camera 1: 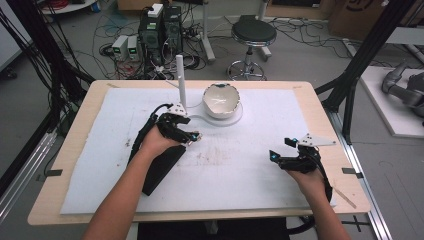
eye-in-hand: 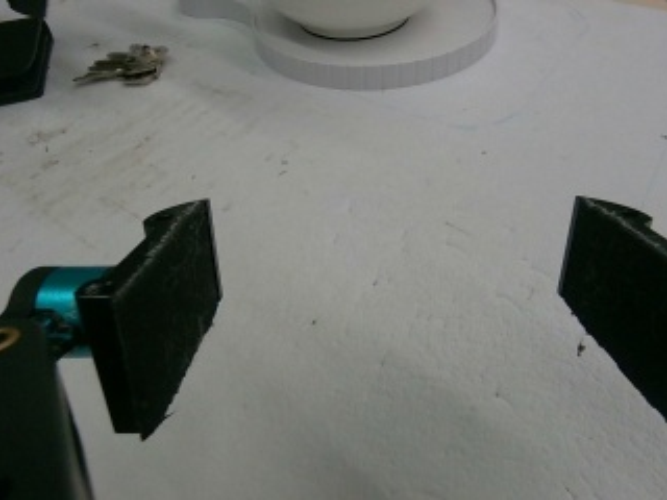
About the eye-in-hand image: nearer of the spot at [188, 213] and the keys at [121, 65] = The spot at [188, 213].
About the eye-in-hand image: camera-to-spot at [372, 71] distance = 258 millimetres.
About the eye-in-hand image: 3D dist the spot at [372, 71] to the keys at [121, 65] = 173 millimetres.
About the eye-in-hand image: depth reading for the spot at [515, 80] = 261 millimetres.
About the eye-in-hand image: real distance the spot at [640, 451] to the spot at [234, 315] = 134 millimetres.
